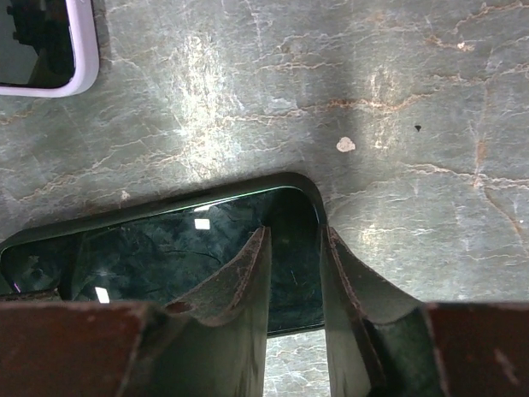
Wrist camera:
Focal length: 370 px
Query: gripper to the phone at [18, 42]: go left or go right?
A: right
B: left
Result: B
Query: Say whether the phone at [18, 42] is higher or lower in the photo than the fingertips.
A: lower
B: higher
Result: B
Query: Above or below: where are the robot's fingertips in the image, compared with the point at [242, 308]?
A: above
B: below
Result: A
